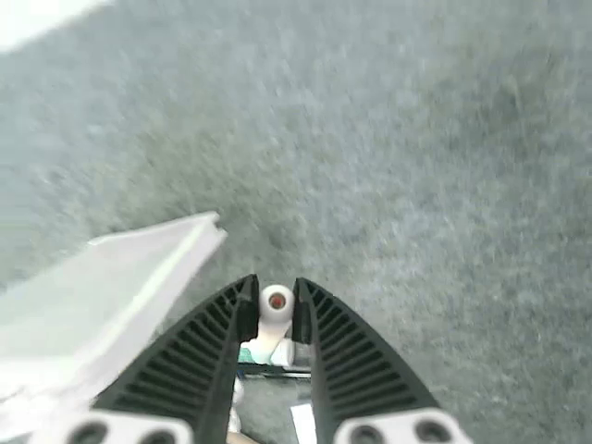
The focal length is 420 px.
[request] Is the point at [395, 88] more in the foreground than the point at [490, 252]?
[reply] No.
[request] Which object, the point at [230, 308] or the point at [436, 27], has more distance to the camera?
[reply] The point at [436, 27].
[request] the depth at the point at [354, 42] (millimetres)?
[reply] 363 mm.
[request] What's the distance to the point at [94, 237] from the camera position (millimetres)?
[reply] 403 mm.
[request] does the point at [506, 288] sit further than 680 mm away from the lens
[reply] No.
